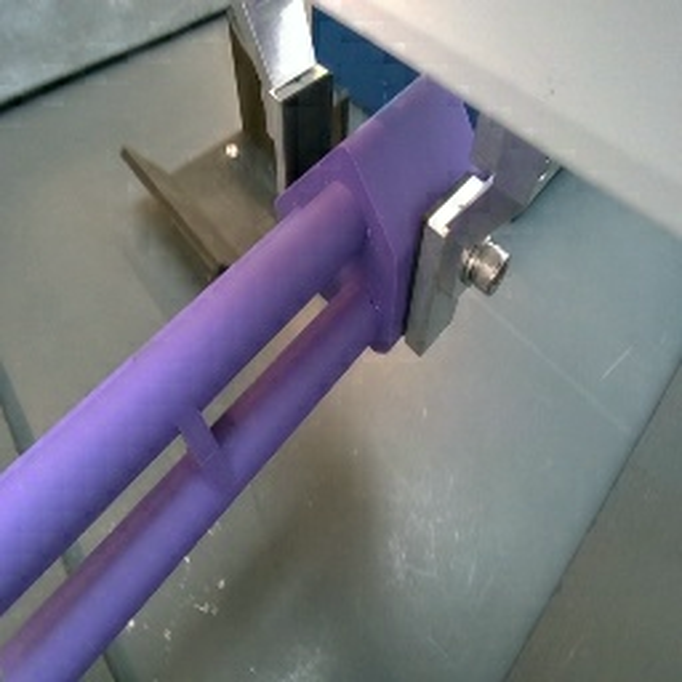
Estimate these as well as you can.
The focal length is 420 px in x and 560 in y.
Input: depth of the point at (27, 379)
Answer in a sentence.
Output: In camera coordinates, the point at (27, 379) has a depth of 24.5 centimetres.
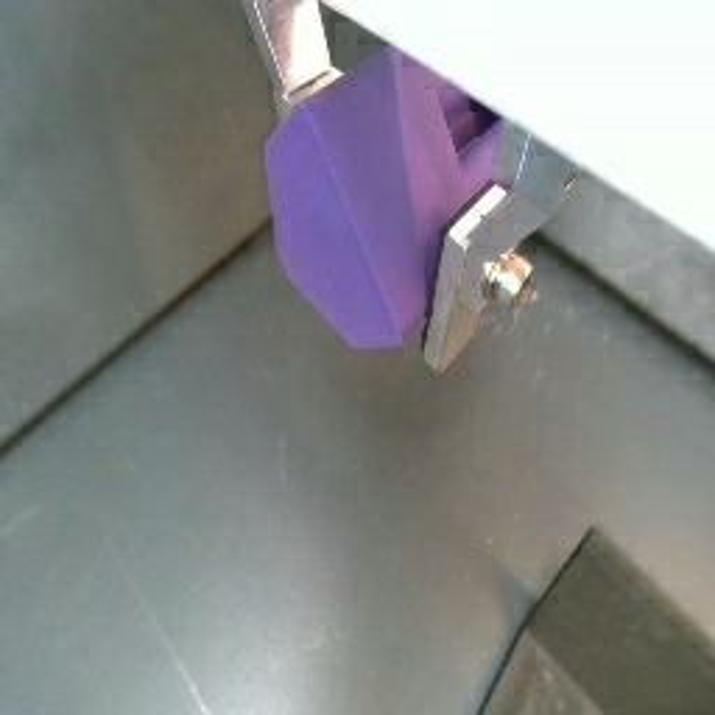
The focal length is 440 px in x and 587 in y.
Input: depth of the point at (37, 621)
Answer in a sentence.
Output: In camera coordinates, the point at (37, 621) has a depth of 17.7 centimetres.
